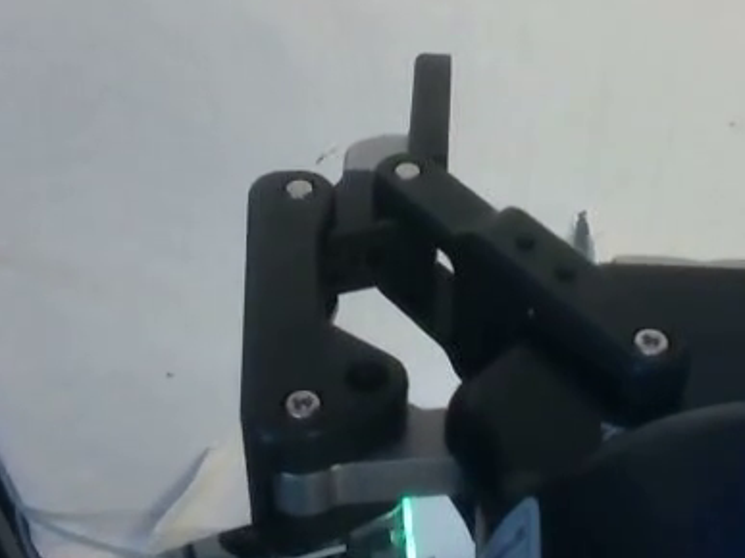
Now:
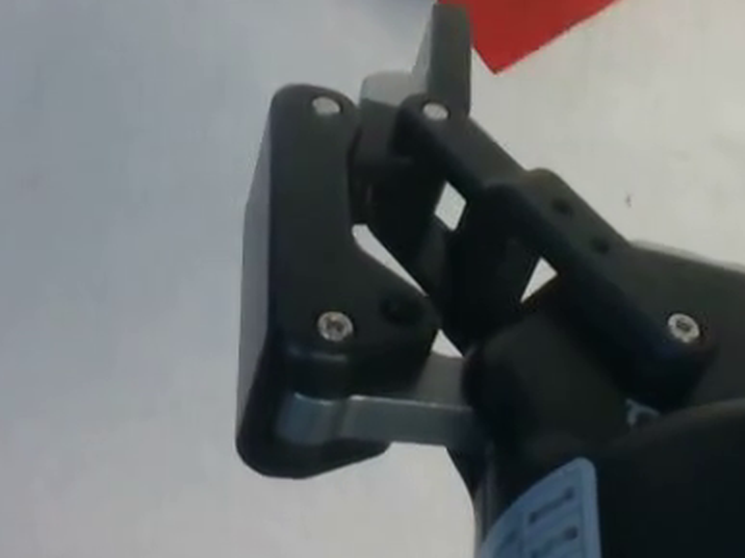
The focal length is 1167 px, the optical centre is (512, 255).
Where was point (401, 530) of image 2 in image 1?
[301, 100]
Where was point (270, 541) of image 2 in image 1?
[182, 116]
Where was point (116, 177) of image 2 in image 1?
out of view
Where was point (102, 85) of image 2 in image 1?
out of view
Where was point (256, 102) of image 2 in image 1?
out of view
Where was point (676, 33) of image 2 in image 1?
out of view
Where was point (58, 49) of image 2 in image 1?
out of view
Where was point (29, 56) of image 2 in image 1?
out of view
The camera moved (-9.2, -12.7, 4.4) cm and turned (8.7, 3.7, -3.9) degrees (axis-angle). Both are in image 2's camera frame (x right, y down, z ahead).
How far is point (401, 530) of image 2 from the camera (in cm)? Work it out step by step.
Same point in image 1: (301, 100)
Lens distortion: small
With the camera's turn undone = (301, 100) rotated by (-8.7, -3.7, 3.9) degrees = (230, 261)
Disparity in y = 261 - 530 = -269 px
Pixels from centre = 261 - 255 = 6 px
Depth = (focal length * move down - pixels from centre * move ahead) / disparity = (1167 * (-12.7) - 6 * 4.4) / (-269) = (-14820.9 - 26.4) / (-269) = -14847.3 / (-269) = 55.2 cm
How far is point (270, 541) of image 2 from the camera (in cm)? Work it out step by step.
Same point in image 1: (182, 116)
Lens distortion: small
With the camera's turn undone = (182, 116) rotated by (-8.7, -3.7, 3.9) degrees = (106, 268)
Disparity in y = 268 - 541 = -273 px
Pixels from centre = 268 - 255 = 13 px
Depth = (focal length * move down - pixels from centre * move ahead) / disparity = (1167 * (-12.7) - 13 * 4.4) / (-273) = (-14820.9 - 57.2) / (-273) = -14878.1 / (-273) = 54.5 cm
